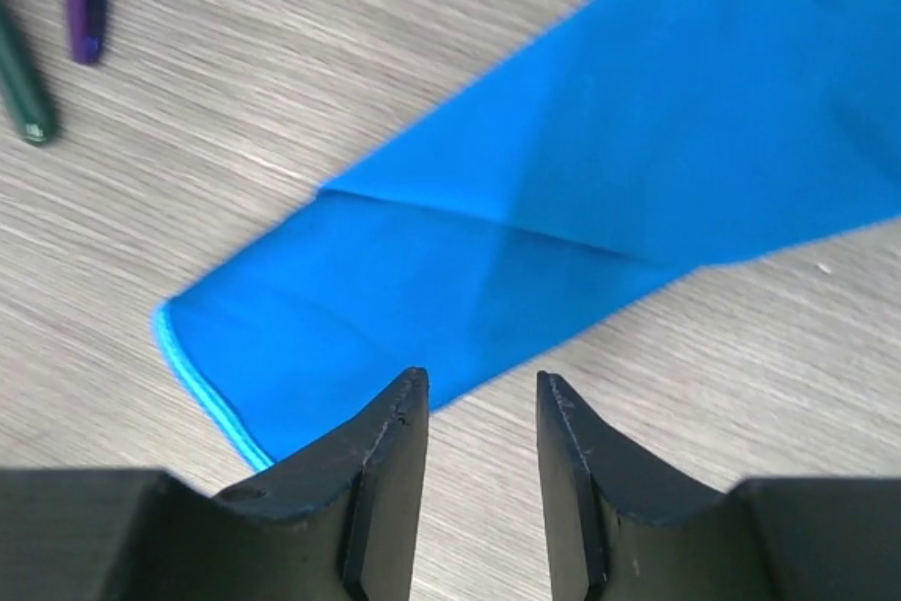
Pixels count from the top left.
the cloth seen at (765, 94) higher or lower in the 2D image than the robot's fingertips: higher
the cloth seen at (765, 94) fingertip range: 10.3cm
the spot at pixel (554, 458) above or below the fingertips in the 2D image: below
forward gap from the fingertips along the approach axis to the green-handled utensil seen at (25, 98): 11.9cm
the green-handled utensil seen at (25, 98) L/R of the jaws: left
